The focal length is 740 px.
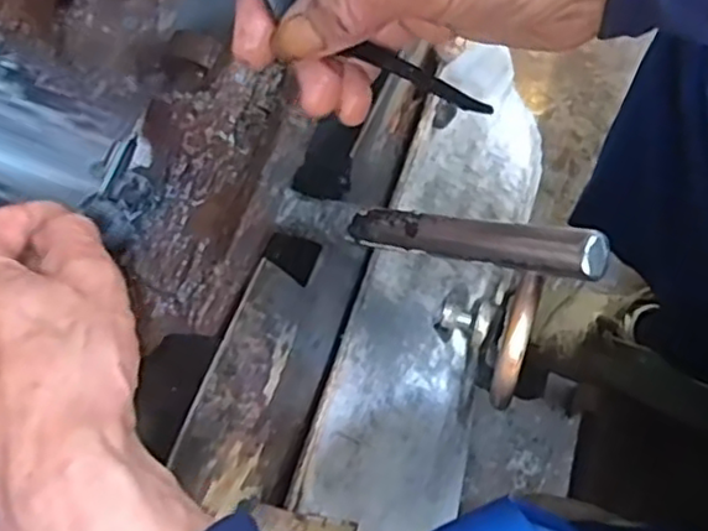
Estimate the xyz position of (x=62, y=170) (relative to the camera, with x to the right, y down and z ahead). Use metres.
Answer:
(-0.173, -0.059, 0.495)

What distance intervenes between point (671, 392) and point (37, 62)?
1.802ft

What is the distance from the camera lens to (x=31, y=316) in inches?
10.85

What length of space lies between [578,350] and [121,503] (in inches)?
21.01

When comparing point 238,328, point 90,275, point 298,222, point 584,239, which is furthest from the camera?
point 298,222

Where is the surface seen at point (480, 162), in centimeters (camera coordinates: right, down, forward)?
(9.9, -7.9, 56.0)

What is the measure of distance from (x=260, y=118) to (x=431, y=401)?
24.7 centimetres

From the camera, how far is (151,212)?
0.386m

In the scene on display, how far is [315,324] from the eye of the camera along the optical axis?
0.428m

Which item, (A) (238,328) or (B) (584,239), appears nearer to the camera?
(B) (584,239)

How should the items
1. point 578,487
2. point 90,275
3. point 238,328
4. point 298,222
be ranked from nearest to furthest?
point 90,275 → point 238,328 → point 298,222 → point 578,487

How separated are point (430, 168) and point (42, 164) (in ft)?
0.774

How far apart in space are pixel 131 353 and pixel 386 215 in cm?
12.7

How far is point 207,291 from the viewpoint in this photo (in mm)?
374

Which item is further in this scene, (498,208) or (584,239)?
(498,208)

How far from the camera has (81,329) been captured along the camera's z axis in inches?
10.82

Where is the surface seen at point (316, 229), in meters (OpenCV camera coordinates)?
(-0.017, -0.018, 0.382)

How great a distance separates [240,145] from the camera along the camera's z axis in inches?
15.73

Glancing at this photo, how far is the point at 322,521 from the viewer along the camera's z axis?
17.71 inches

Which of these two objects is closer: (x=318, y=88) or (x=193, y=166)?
(x=318, y=88)

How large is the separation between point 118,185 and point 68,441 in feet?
0.546

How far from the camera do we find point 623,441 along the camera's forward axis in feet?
2.876

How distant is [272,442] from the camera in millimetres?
423
